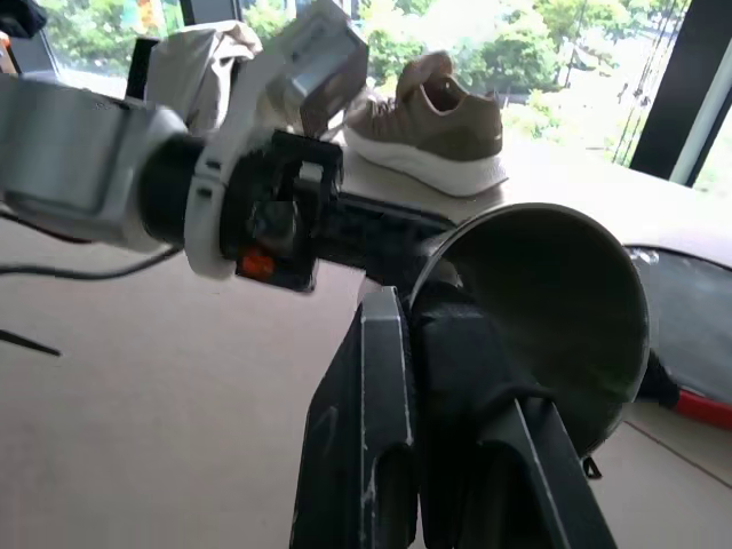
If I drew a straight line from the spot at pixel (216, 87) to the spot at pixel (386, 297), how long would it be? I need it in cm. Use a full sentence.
The spot at pixel (386, 297) lies at a distance from the spot at pixel (216, 87) of about 83.3 cm.
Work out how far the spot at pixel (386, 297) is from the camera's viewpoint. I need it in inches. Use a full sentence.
In camera coordinates, the spot at pixel (386, 297) has a depth of 3.2 in.
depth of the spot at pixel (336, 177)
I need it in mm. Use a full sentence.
In camera coordinates, the spot at pixel (336, 177) has a depth of 182 mm.
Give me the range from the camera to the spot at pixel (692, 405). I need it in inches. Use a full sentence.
The camera is separated from the spot at pixel (692, 405) by 10.9 in.
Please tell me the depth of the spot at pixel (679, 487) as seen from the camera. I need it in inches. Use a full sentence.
The depth of the spot at pixel (679, 487) is 9.5 in.
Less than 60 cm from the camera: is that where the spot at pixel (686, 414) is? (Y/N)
Y
